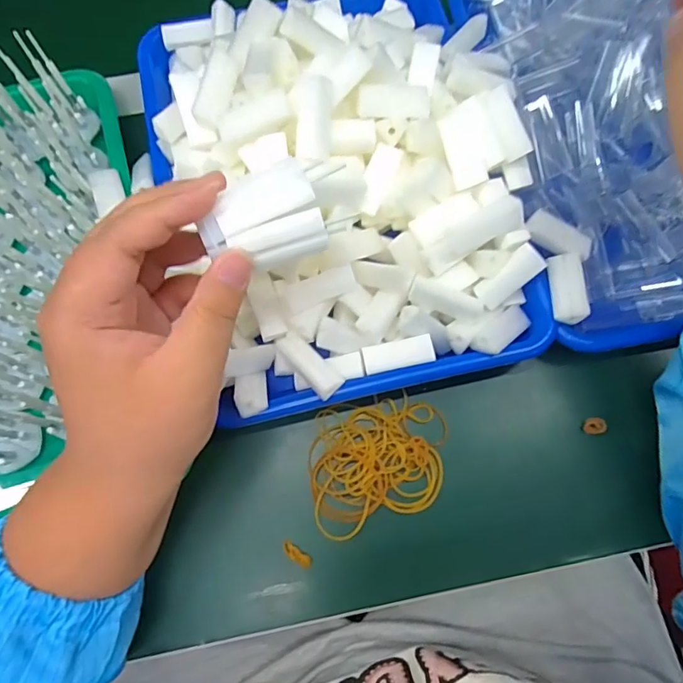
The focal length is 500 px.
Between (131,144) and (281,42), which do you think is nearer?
(281,42)

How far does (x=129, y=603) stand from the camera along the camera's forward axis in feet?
0.845

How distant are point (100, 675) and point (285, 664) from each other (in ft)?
0.702

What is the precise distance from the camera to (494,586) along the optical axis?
43.5 centimetres

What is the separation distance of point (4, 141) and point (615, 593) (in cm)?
59.8

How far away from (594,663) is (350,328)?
0.330 m

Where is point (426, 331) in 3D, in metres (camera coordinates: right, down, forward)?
(0.055, -0.006, 0.322)

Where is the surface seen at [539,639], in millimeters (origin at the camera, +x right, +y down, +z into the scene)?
(163, 245, 408)

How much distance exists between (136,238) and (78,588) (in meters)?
0.165

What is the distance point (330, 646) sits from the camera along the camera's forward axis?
0.426m

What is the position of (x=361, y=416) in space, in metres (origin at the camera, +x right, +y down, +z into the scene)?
(0.014, 0.050, 0.335)

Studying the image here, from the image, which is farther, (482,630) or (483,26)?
(482,630)

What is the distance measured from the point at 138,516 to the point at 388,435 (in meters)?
0.159

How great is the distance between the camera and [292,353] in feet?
1.004

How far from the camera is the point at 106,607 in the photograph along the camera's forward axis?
24.4cm

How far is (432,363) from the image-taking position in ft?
1.041

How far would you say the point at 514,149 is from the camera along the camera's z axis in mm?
318

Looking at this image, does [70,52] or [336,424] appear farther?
[70,52]

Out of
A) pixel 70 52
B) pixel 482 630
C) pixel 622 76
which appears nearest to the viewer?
pixel 622 76

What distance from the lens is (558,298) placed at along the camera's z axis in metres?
0.322

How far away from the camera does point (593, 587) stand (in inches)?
16.39

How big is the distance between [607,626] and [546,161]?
37.3cm

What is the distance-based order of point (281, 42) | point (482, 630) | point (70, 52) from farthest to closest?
point (70, 52) → point (482, 630) → point (281, 42)
